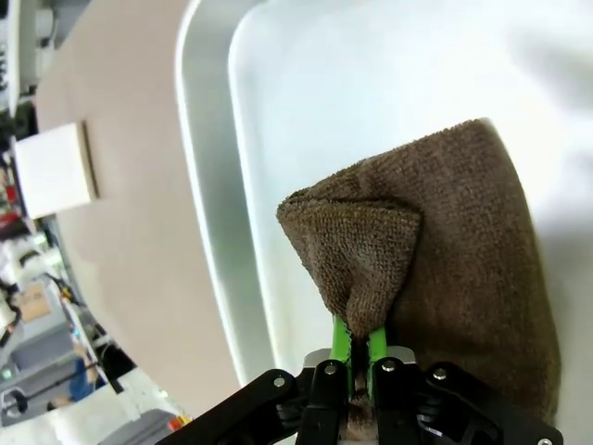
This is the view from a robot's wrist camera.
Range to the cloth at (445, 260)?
11.7 cm.
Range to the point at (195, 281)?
26.6 cm.
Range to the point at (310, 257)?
13.8 cm.
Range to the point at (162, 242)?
28.8 cm.
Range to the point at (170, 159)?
23.4 cm.
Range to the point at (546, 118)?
8.3 cm.
